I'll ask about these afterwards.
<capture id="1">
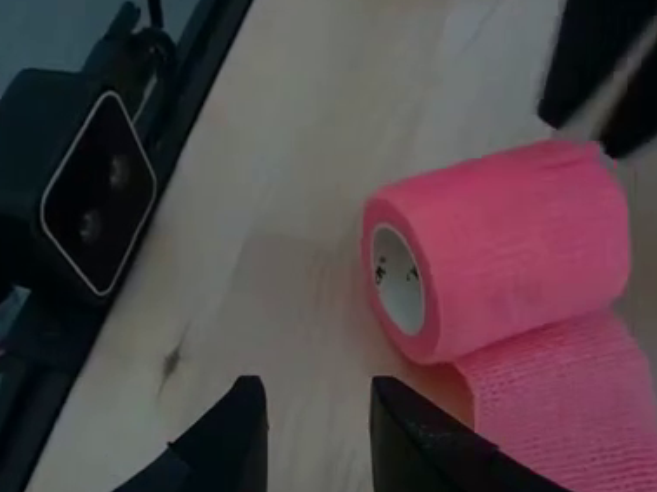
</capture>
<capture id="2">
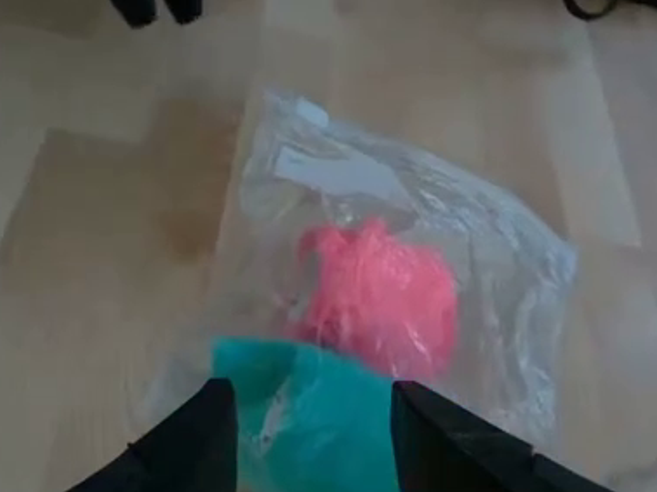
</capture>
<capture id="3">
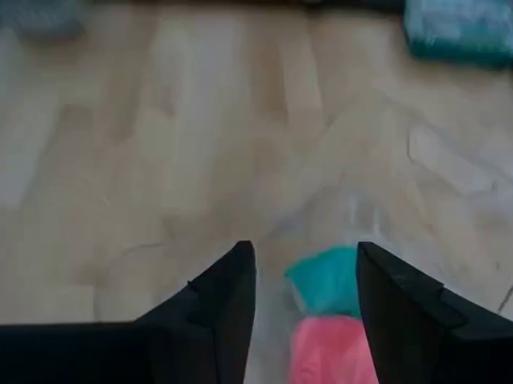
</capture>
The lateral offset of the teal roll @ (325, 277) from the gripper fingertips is 2.8 cm right.
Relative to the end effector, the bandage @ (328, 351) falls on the right.
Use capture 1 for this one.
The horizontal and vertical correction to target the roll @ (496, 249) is 4.1 cm right and 2.4 cm up.
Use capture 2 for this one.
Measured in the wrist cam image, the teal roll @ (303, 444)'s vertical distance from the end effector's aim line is 3.5 cm down.
